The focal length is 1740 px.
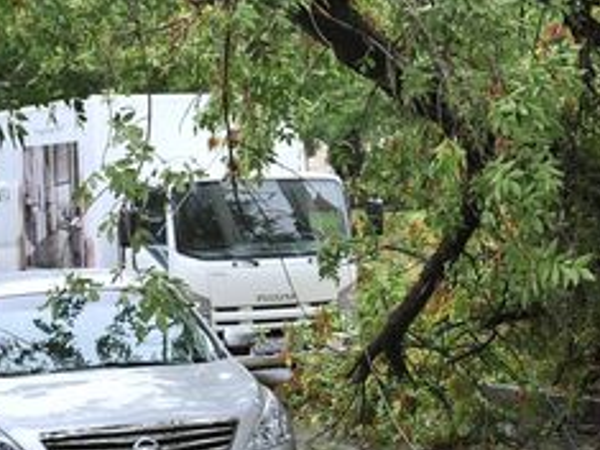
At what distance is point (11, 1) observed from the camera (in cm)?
951

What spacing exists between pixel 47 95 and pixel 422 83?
7.70ft

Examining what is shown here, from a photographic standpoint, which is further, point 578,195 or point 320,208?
point 320,208

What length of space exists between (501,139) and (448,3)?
0.82 meters

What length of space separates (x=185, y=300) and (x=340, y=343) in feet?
12.1

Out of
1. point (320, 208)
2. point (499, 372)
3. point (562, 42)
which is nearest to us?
point (562, 42)

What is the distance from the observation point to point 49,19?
9799 millimetres

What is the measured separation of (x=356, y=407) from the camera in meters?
12.4

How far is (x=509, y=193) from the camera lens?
8373 millimetres

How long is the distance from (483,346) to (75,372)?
12.0ft

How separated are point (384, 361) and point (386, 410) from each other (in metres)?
0.34

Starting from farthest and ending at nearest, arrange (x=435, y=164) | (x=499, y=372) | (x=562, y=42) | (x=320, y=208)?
(x=320, y=208) → (x=499, y=372) → (x=562, y=42) → (x=435, y=164)

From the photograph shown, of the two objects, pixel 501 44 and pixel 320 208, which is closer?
pixel 501 44

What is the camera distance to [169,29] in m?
11.1

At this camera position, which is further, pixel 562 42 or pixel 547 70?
pixel 562 42

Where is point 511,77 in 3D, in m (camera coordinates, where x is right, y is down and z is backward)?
(1.08, -0.75, -8.84)

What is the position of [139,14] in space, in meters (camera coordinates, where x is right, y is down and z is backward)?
(-0.94, -1.23, -10.21)

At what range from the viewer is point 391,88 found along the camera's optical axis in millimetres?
9796

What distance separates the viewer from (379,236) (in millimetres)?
12131

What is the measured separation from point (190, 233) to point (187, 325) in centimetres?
867

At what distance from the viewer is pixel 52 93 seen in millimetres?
10607

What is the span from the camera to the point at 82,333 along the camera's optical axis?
34.9 feet

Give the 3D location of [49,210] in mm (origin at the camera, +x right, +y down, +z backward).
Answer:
(-3392, -192, -23805)
